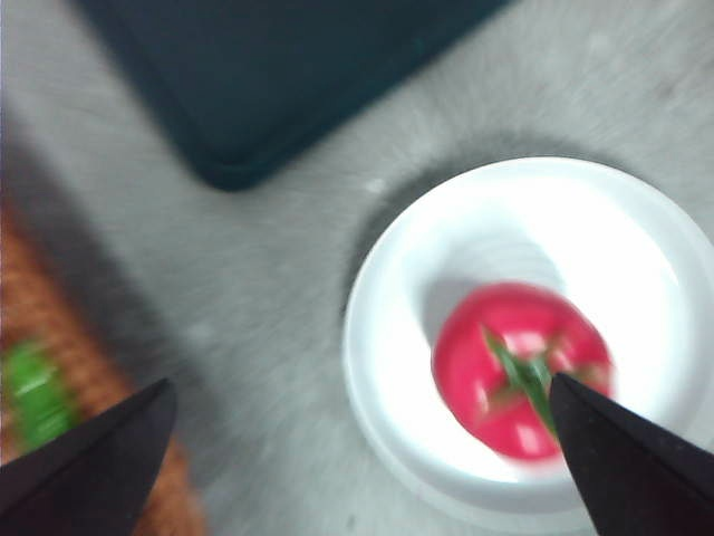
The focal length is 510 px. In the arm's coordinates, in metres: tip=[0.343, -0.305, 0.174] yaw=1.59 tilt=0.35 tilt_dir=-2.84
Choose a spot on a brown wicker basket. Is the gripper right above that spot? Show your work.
Brown wicker basket: pixel (38, 313)
Where the gripper would land: (395, 317)
Gap right in the picture: about -0.154 m
Gap up in the picture: about 0.010 m
Picture right, in the arm's axes = (cos(yaw), sin(yaw)) = (cos(1.59), sin(1.59)) = (-0.019, 1.000)
Picture up, in the arm's axes = (-sin(yaw), cos(yaw)) = (-1.000, -0.019)
Move = gap right * picture right + gap up * picture up = -0.154 * (-0.019, 1.000) + 0.010 * (-1.000, -0.019) = (-0.007, -0.154) m
New position = tip + move = (0.343, -0.305) + (-0.007, -0.154) = (0.336, -0.459) m
Length of the move = sqrt((-0.007)^2 + (-0.154)^2) = 0.154 m
Lined up (within 0.02 m)? 0.154 >= 0.02, so no
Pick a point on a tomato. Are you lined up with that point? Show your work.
Tomato: pixel (514, 334)
Where the gripper would land: (395, 317)
Gap right in the picture: about 0.050 m
Gap up in the picture: about 0.001 m
Picture right, in the arm's axes = (cos(yaw), sin(yaw)) = (cos(1.59), sin(1.59)) = (-0.019, 1.000)
Picture up, in the arm's axes = (-sin(yaw), cos(yaw)) = (-1.000, -0.019)
Move = gap right * picture right + gap up * picture up = 0.050 * (-0.019, 1.000) + 0.001 * (-1.000, -0.019) = (-0.002, 0.050) m
New position = tip + move = (0.343, -0.305) + (-0.002, 0.050) = (0.341, -0.255) m
Length of the move = sqrt((-0.002)^2 + 0.050^2) = 0.050 m
Lined up (within 0.02 m)? 0.050 >= 0.02, so no
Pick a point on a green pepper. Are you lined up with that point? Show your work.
Green pepper: pixel (40, 404)
Where the gripper would land: (395, 317)
Gap right in the picture: about -0.175 m
Gap up in the picture: about -0.039 m
Picture right, in the arm's axes = (cos(yaw), sin(yaw)) = (cos(1.59), sin(1.59)) = (-0.019, 1.000)
Picture up, in the arm's axes = (-sin(yaw), cos(yaw)) = (-1.000, -0.019)
Move = gap right * picture right + gap up * picture up = -0.175 * (-0.019, 1.000) + (-0.039) * (-1.000, -0.019) = (0.042, -0.174) m
New position = tip + move = (0.343, -0.305) + (0.042, -0.174) = (0.385, -0.479) m
Length of the move = sqrt(0.042^2 + (-0.174)^2) = 0.179 m
Lined up (within 0.02 m)? 0.179 >= 0.02, so no
